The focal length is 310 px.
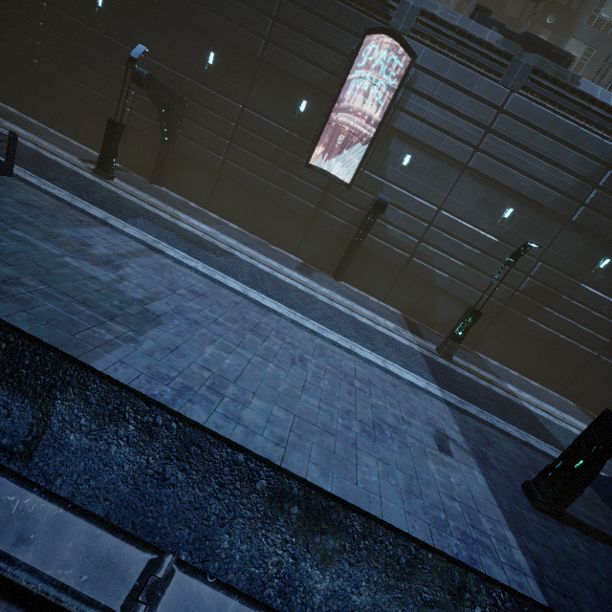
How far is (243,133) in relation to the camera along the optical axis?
663 inches

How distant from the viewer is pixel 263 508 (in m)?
4.29

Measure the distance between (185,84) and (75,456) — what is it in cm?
1912

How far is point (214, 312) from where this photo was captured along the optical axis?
7574mm

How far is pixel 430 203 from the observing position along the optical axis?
1680 centimetres

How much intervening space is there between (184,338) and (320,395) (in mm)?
3024

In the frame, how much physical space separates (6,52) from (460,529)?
2955 cm

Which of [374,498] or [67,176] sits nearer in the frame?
[374,498]

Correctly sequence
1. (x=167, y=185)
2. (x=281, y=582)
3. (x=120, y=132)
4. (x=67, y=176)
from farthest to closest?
(x=167, y=185) → (x=120, y=132) → (x=67, y=176) → (x=281, y=582)

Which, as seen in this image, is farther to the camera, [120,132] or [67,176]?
[120,132]

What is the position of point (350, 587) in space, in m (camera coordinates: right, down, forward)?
(0.60, 3.79, 4.11)

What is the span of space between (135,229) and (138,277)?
372cm

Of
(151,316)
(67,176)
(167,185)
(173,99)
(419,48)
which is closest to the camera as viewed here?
(151,316)

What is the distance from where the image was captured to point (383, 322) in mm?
14375

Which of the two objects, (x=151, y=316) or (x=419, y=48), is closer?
(x=151, y=316)

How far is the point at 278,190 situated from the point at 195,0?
9982mm

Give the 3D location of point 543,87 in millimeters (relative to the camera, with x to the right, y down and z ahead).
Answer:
(11491, -10566, 14797)

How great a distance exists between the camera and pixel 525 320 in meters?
17.3

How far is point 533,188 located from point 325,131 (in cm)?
1106

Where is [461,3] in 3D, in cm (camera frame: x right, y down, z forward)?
(1329, -2589, 2617)

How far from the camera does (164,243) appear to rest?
1020 centimetres

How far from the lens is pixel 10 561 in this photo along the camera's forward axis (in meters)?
2.66

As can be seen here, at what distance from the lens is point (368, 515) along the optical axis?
4422 mm
